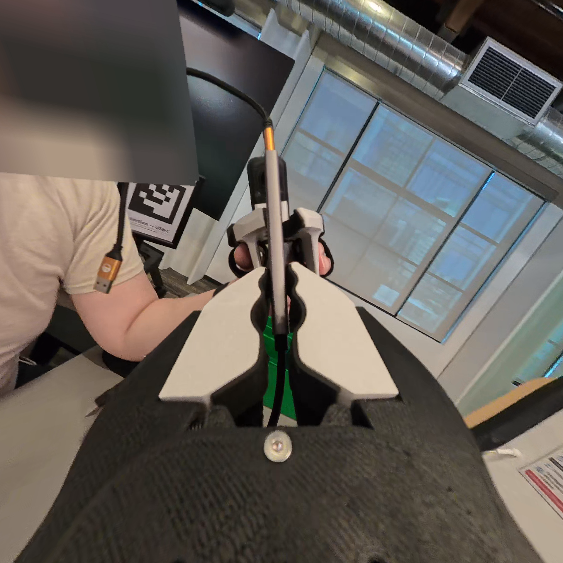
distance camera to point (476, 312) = 9.7 ft.
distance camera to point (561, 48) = 6.4 ft.
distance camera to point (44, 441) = 0.9 ft.
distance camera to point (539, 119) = 5.9 ft.
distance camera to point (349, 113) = 8.9 ft.
